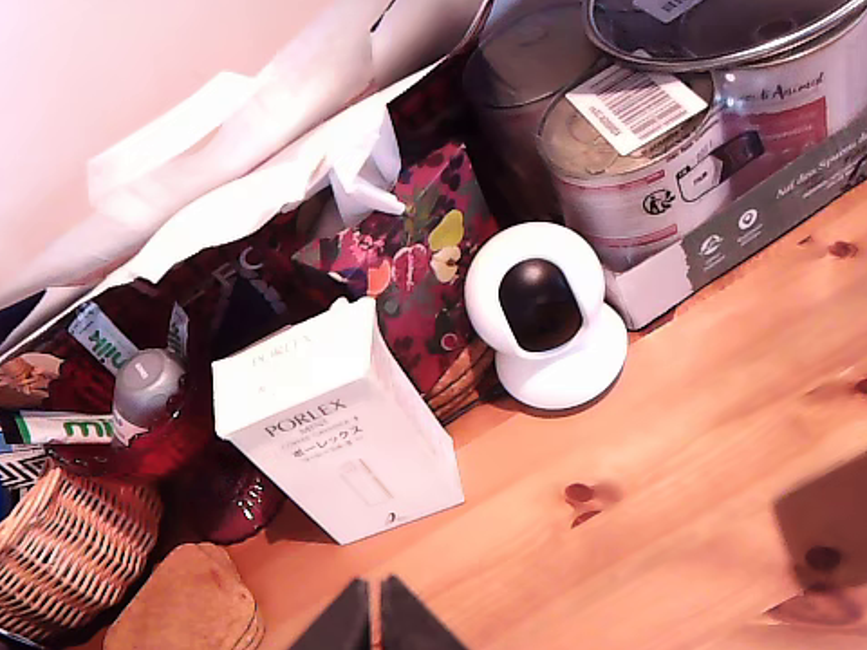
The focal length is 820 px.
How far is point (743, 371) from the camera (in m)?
0.488
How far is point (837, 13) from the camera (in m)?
0.452
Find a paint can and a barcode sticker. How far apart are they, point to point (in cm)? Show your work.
Paint can: at (696, 134), depth: about 47.2 cm
Barcode sticker: at (636, 105), depth: about 48.5 cm
Difference in the image plane: about 3.7 cm
Depth difference = 48.5 - 47.2 = 1.3 cm
Straight-line distance = sqrt(difference in the image plane^2 + depth difference^2) = sqrt(3.7^2 + 1.3^2) = 3.9 cm
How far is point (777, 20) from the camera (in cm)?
47.0
